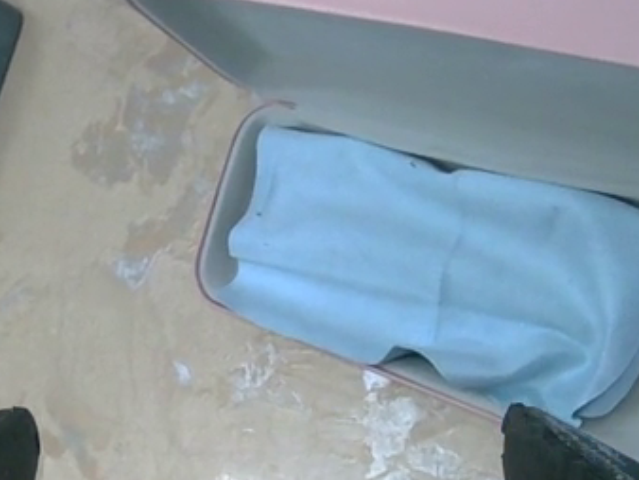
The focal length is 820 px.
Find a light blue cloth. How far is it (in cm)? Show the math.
Location: (492, 273)
Edges: (427, 358), (481, 173)
Apparent size = sqrt((481 - 427)^2 + (358 - 173)^2) = 193 px
True size: about 5.3 cm
Distance = focal length * true size / apparent size = 820 * 5.3 / 193 = 22.5 cm
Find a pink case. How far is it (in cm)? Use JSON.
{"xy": [636, 93], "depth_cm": 14.7}
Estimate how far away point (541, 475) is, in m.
0.13
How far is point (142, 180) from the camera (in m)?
0.31
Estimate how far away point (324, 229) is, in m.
0.25
